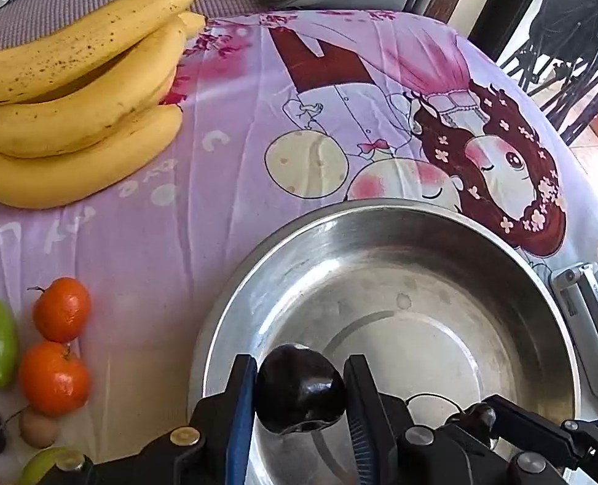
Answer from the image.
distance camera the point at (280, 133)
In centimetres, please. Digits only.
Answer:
27.4
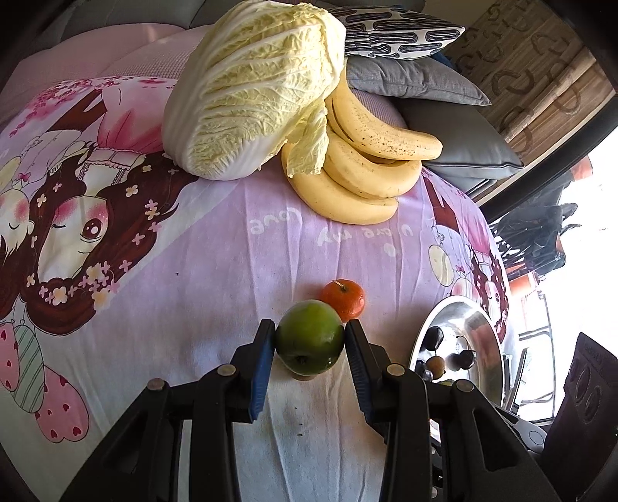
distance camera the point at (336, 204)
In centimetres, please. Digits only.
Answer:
22.4
